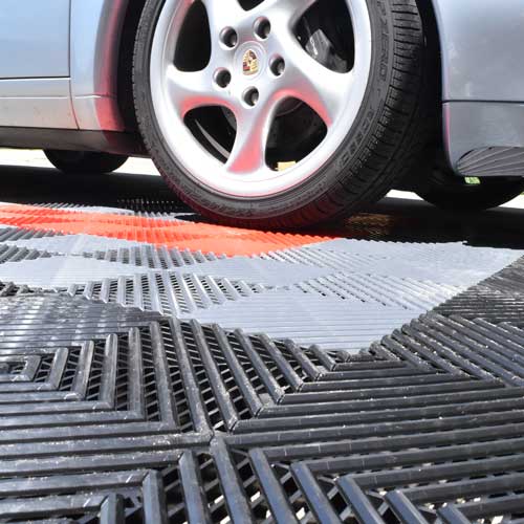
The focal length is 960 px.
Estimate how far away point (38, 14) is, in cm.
202.4
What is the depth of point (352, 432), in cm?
106.7
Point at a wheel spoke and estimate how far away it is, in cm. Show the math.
Location: (314, 83)
Endpoints: (285, 44), (341, 110)
Apparent span = √((341 - 285)² + (110 - 44)²) = 87 px
Real span ≈ 15.8 cm
Distance = focal length · real span / apparent span = 960 · 15.8 / 87 = 174.3 cm
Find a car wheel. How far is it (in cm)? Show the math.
Location: (84, 161)
Endpoints: (47, 158), (123, 164)
Apparent span = √((123 - 47)² + (164 - 158)²) = 76 px
Real span ≈ 25.6 cm
Distance = focal length · real span / apparent span = 960 · 25.6 / 76 = 323.4 cm
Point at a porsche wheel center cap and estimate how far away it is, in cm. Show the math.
Location: (250, 60)
Endpoints: (246, 80), (255, 42)
Apparent span = √((255 - 246)² + (80 - 42)²) = 39 px
Real span ≈ 7.3 cm
Distance = focal length · real span / apparent span = 960 · 7.3 / 39 = 179.7 cm
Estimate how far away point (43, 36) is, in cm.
203.6
